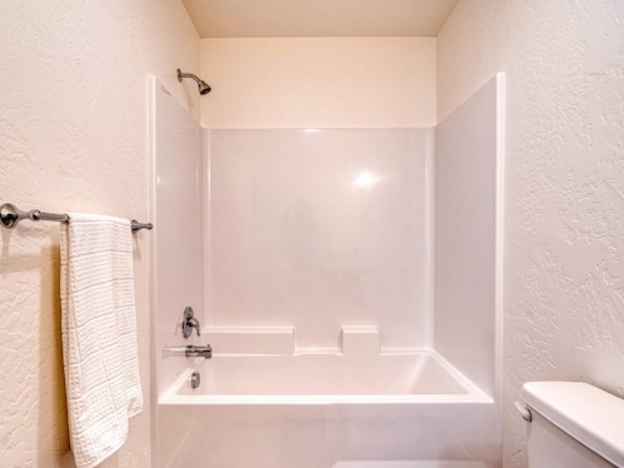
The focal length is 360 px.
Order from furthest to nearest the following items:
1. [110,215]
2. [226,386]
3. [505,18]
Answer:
[226,386] → [505,18] → [110,215]

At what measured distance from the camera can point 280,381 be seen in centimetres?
225

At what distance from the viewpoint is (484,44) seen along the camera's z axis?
1.74 meters

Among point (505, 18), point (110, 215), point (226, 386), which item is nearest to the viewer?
point (110, 215)

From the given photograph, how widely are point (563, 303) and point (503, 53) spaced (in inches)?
41.3

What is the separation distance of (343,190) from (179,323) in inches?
50.9

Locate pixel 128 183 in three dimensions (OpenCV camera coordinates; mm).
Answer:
(-693, -189, 1311)

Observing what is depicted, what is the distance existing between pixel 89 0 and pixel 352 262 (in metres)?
1.82

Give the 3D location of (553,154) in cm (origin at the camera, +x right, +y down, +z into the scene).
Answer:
(81, -26, 126)

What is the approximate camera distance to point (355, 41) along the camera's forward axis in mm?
2355

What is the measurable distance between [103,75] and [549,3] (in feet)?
4.96

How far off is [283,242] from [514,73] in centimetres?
148

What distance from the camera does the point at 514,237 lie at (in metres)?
1.48

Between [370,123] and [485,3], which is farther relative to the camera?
[370,123]

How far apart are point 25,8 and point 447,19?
2.12m

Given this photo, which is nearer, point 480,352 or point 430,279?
point 480,352

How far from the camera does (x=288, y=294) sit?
234cm

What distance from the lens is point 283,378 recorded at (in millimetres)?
2249

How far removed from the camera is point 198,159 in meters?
2.23

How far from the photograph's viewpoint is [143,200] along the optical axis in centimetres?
144

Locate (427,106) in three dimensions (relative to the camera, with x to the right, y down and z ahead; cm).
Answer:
(73, -81, 238)

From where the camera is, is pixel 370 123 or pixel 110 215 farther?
pixel 370 123

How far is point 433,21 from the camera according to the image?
221 cm
